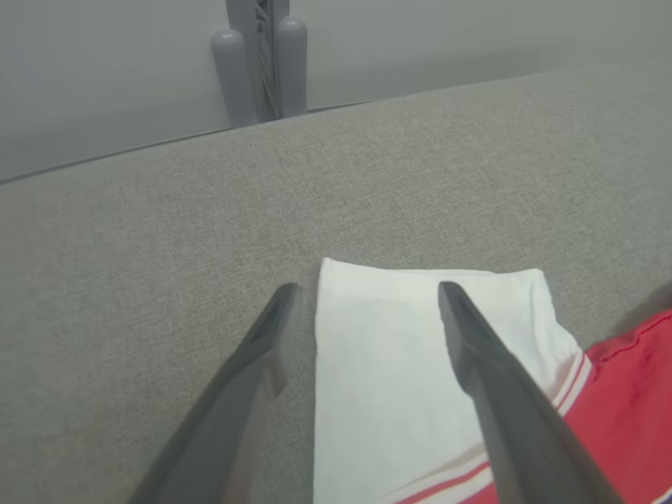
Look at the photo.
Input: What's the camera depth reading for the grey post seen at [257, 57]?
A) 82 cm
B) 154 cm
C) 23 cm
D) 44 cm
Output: D)
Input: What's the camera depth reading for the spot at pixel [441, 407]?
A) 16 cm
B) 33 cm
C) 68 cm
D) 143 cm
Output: A)
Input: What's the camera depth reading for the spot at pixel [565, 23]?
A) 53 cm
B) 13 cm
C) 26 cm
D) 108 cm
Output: A)
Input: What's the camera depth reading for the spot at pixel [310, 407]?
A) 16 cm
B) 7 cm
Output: A)
